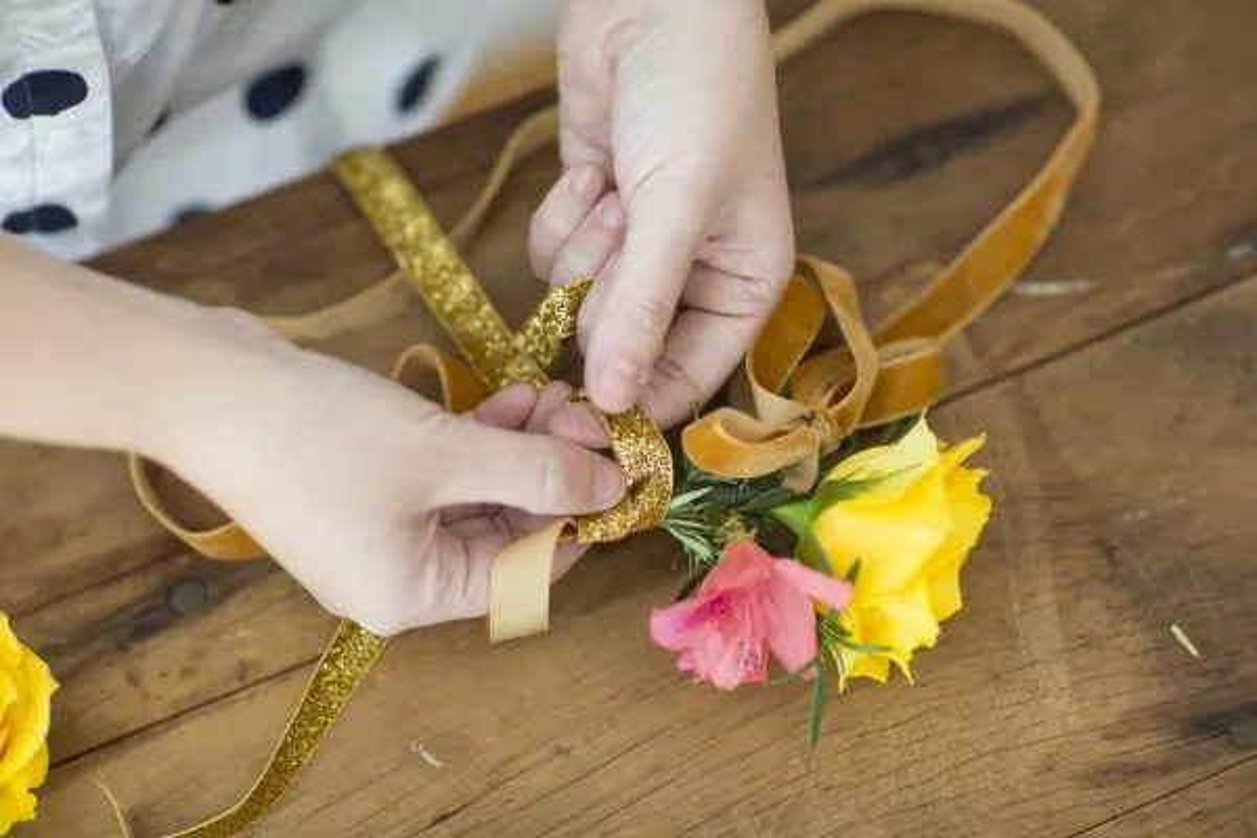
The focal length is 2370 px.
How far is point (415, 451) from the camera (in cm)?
55.9
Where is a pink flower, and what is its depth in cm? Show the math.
Position in the image: (748, 616)
Edges: (665, 648), (843, 581)
Span in pixels = √((843 - 665)² + (648 - 581)²) = 190 px
Real span ≈ 4.4 cm
Distance from the camera = focal length × real span / span in pixels = 2370 × 4.4 / 190 = 54.9 cm
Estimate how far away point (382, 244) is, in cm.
66.9
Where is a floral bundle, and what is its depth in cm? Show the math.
Position in the image: (822, 562)
Edges: (658, 642), (977, 491)
Span in pixels = √((977 - 658)² + (642 - 491)²) = 353 px
Real span ≈ 8.4 cm
Distance from the camera = focal length × real span / span in pixels = 2370 × 8.4 / 353 = 56.4 cm
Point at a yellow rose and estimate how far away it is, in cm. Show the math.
Position in the image: (901, 545)
Edges: (872, 677), (924, 420)
Span in pixels = √((924 - 872)² + (677 - 420)²) = 262 px
Real span ≈ 6.3 cm
Distance from the camera = focal length × real span / span in pixels = 2370 × 6.3 / 262 = 57.0 cm
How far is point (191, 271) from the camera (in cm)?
66.3
